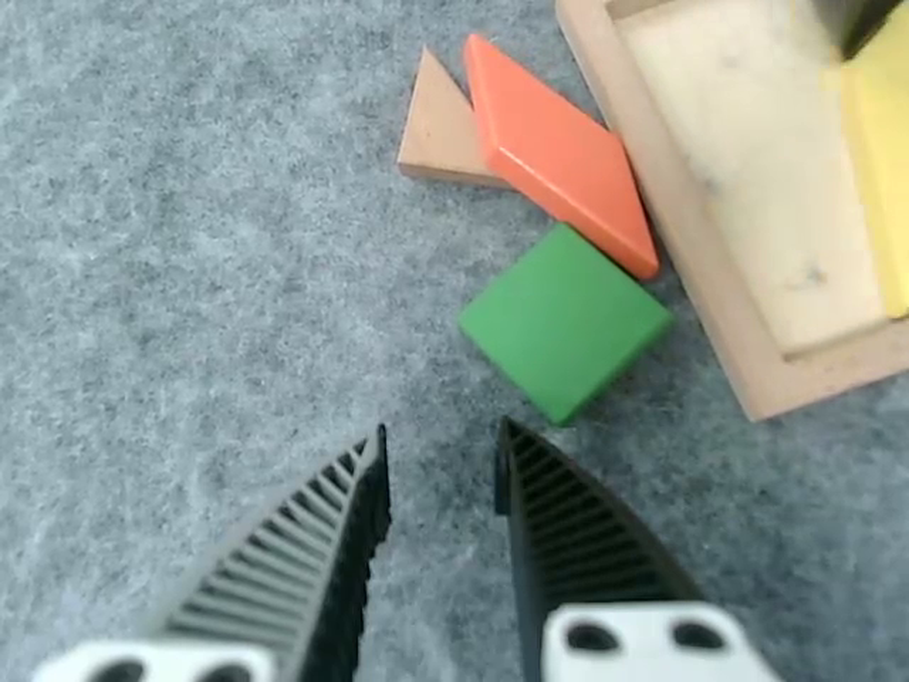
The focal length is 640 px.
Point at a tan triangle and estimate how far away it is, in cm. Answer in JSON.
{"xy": [438, 131], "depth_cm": 15.8}
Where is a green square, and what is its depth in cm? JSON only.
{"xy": [567, 321], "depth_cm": 13.6}
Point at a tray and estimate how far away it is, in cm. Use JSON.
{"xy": [675, 229], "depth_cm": 14.2}
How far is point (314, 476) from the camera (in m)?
0.109
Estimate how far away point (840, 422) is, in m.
0.137
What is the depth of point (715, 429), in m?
0.139
